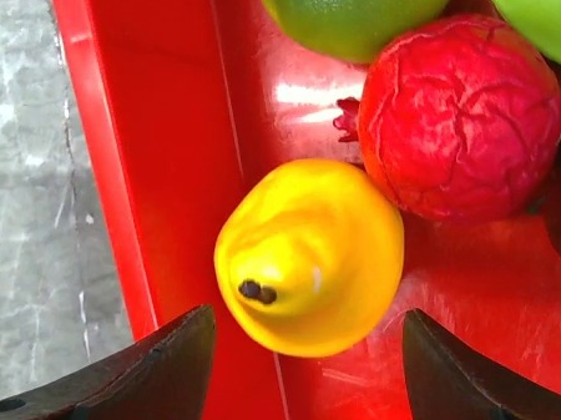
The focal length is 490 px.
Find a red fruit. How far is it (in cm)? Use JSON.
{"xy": [460, 117], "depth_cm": 13.5}
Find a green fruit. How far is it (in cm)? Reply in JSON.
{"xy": [342, 9], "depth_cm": 15.2}
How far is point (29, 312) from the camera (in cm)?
28.4
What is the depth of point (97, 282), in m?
0.266
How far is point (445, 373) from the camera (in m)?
0.095
